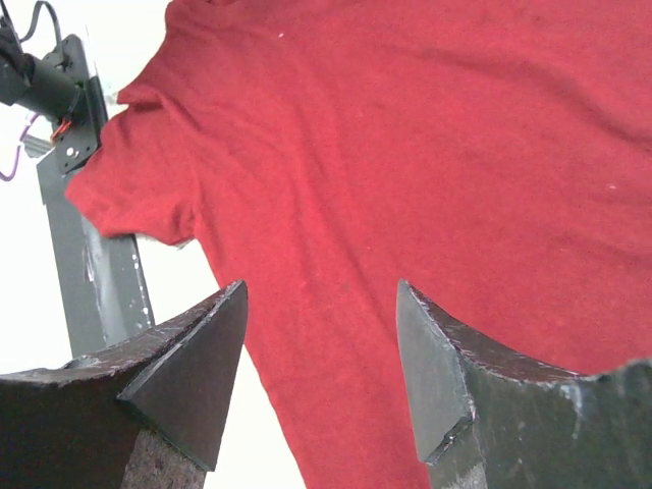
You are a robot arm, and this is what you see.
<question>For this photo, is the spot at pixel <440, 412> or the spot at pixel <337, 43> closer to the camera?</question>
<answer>the spot at pixel <440, 412></answer>
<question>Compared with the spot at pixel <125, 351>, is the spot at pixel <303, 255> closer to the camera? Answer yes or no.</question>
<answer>no</answer>
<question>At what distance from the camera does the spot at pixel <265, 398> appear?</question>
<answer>approx. 35.4 cm</answer>
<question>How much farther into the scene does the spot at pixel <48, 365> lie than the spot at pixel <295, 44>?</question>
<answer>approx. 6.7 cm</answer>
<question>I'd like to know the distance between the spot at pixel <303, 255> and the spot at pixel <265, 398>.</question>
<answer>approx. 13.2 cm</answer>
